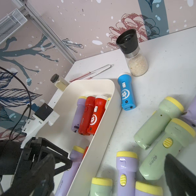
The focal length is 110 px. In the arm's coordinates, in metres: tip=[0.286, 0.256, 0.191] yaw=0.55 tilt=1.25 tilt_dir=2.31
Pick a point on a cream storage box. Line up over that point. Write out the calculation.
Cream storage box: pixel (103, 118)
Spot straight below the gripper: (155, 184)
Error right in the picture ≈ -0.075 m
Error up in the picture ≈ 0.114 m
Picture right, in the arm's axes = (cos(yaw), sin(yaw)) = (cos(0.55), sin(0.55)) = (0.853, 0.523)
Picture up, in the arm's axes = (-sin(yaw), cos(yaw)) = (-0.523, 0.853)
Move = error right × picture right + error up × picture up = -0.075 × (0.853, 0.523) + 0.114 × (-0.523, 0.853) = (-0.124, 0.058) m
New position = tip + move = (0.286, 0.256) + (-0.124, 0.058) = (0.162, 0.314) m
Distance to move = √((-0.124)² + 0.058²) = 0.137 m
Lined up to begin with (within 0.02 m)? 0.137 ≥ 0.02, so no
